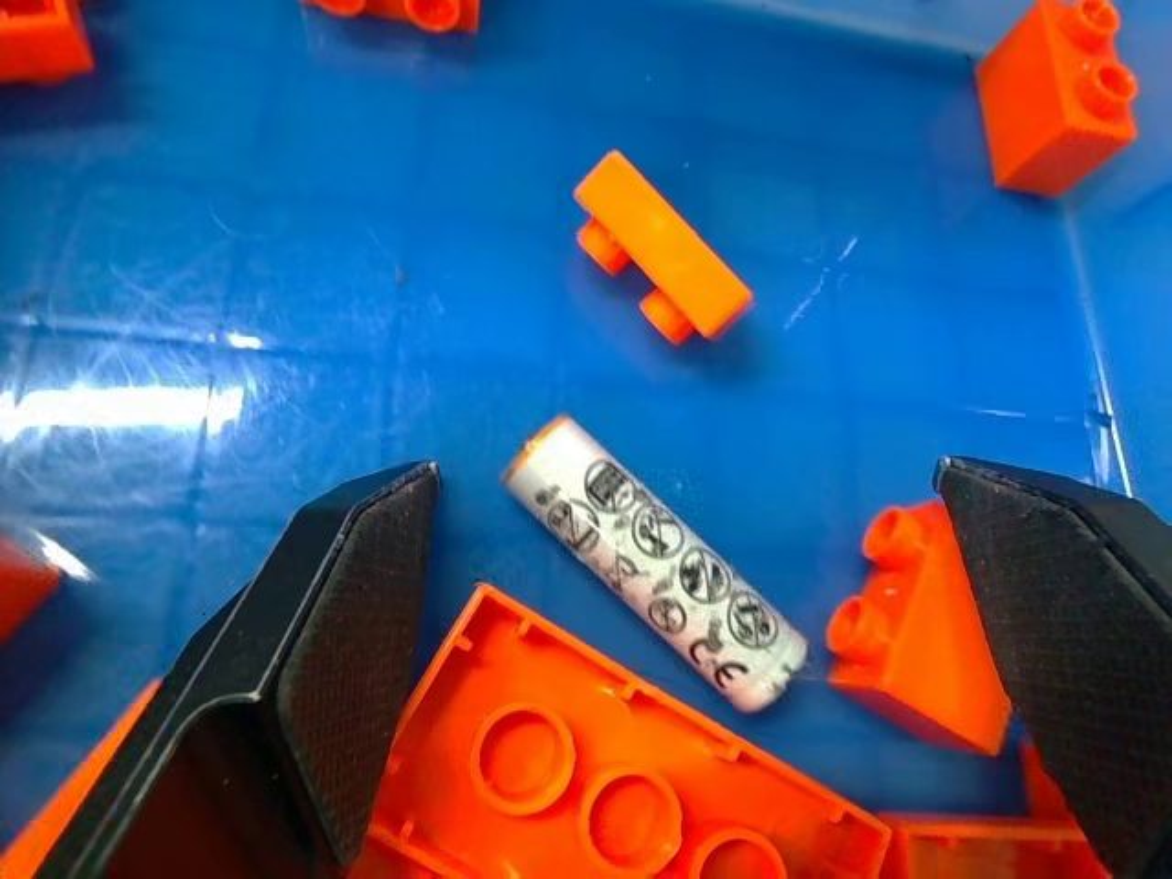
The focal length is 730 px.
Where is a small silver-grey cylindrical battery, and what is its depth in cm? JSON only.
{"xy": [652, 585], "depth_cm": 10.1}
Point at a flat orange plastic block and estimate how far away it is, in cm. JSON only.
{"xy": [605, 768], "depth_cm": 9.4}
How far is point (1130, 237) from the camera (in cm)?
14.2
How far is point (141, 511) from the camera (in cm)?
9.8
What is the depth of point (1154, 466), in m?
0.13
